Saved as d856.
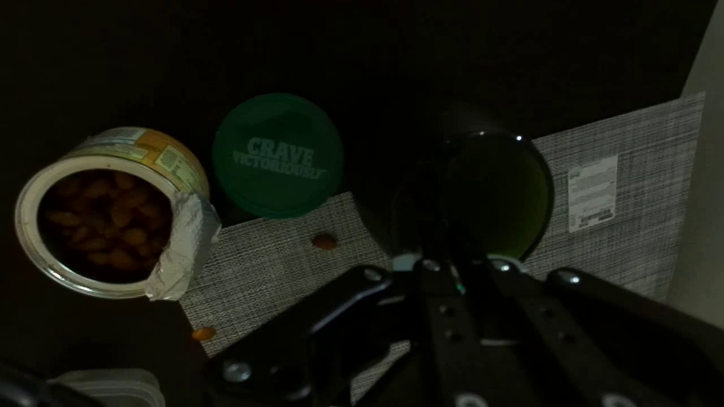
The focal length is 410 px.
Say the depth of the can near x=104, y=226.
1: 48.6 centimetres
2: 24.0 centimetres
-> 2
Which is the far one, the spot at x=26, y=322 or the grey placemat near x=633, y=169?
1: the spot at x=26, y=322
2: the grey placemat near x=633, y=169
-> 2
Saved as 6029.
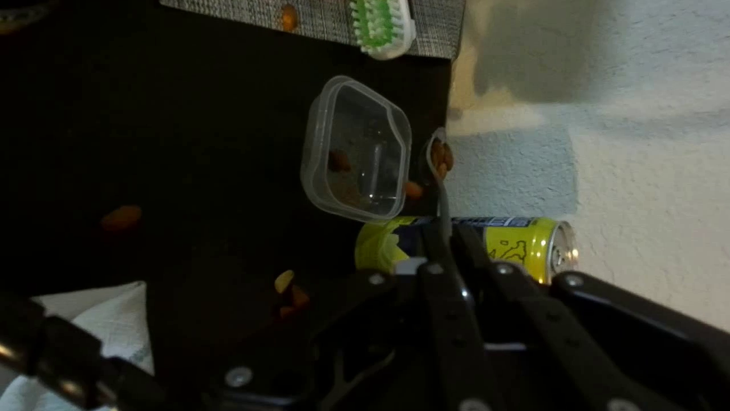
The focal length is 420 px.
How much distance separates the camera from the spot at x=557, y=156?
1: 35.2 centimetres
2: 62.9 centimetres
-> 1
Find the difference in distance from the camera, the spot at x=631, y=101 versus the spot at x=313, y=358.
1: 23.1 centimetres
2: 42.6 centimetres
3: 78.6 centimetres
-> 1
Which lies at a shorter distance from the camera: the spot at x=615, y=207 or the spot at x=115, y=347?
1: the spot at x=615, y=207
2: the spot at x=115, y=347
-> 2
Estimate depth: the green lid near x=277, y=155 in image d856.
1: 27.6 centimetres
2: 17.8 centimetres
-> 1
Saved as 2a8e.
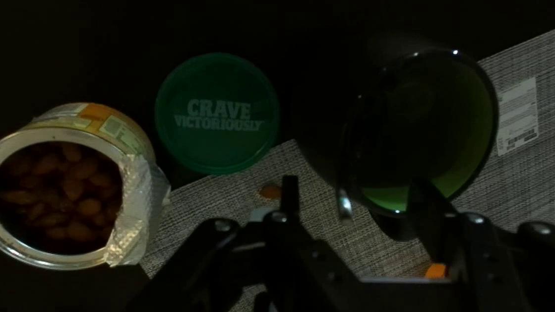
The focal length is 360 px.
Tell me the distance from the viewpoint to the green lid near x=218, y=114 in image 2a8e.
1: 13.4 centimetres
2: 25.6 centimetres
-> 2
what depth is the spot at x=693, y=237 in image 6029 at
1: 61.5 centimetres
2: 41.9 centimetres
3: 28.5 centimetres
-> 3
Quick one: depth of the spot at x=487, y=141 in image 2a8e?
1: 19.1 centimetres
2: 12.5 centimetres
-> 1
